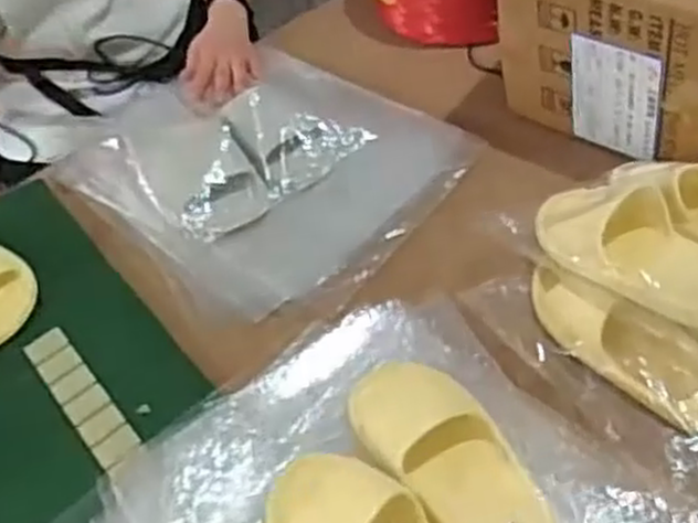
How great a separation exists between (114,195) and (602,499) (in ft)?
2.13

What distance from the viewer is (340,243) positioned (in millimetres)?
923

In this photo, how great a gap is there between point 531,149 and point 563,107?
8.8 centimetres

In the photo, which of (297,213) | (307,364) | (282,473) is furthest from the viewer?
(297,213)

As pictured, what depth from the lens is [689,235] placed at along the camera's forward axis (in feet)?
2.51

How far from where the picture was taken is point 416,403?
2.504 feet

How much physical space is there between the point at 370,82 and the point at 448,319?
43.4cm

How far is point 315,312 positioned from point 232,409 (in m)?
0.13

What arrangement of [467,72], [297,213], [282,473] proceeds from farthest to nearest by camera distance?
[467,72], [297,213], [282,473]

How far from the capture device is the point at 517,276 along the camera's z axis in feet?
2.78

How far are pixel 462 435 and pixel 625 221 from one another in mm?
249

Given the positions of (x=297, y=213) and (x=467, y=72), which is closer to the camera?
(x=297, y=213)

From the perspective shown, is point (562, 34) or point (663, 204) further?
point (562, 34)

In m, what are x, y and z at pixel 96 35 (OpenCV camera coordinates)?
(-0.328, -0.304, 1.188)

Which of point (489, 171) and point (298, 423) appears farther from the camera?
point (489, 171)

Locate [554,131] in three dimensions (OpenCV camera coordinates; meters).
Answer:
(0.246, -0.155, 0.974)

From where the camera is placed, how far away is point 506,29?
0.89 metres

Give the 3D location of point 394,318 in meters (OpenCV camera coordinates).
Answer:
(0.049, 0.056, 0.859)

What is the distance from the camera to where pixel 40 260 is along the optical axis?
99.1 cm

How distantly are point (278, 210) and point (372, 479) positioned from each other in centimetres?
35.2

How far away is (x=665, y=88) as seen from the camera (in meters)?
0.82

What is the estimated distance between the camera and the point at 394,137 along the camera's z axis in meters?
0.99

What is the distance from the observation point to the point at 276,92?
1050 mm
